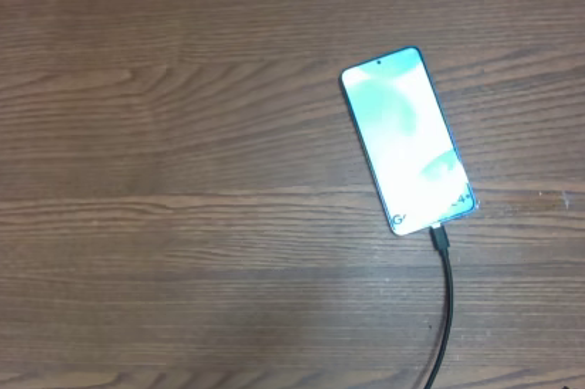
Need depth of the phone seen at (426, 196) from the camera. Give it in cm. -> 39.9 centimeters.
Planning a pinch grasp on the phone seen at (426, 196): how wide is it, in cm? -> 7.5 centimeters.
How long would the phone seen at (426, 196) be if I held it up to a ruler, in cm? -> 15.6 centimeters.
